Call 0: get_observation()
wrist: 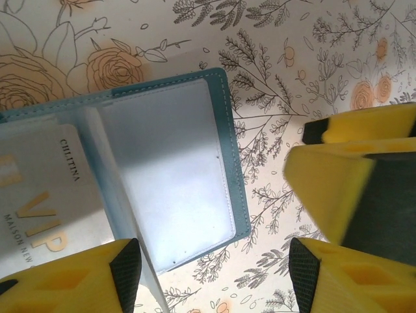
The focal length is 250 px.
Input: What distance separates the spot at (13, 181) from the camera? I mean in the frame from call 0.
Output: Roughly 9.7 cm
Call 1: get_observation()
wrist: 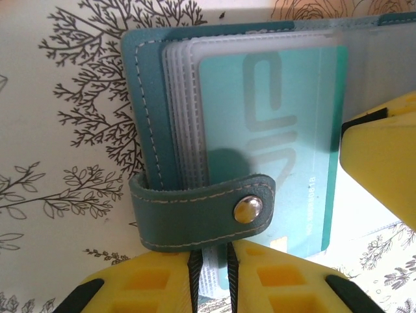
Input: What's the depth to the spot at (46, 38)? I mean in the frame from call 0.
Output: Roughly 10.4 cm
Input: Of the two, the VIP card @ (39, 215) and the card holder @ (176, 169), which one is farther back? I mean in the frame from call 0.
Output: The card holder
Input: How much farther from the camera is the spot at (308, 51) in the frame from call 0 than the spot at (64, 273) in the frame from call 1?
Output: 10.6 cm
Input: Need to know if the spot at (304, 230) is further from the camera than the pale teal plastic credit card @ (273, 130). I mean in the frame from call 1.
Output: Yes
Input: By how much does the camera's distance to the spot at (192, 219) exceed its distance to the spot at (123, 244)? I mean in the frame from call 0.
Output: Roughly 6.3 cm
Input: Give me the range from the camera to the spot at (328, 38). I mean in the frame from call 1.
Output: Roughly 8.4 cm
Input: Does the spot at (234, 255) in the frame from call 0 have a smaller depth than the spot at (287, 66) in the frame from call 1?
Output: No
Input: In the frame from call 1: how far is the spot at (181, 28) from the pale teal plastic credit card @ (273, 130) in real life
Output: Roughly 4.2 cm
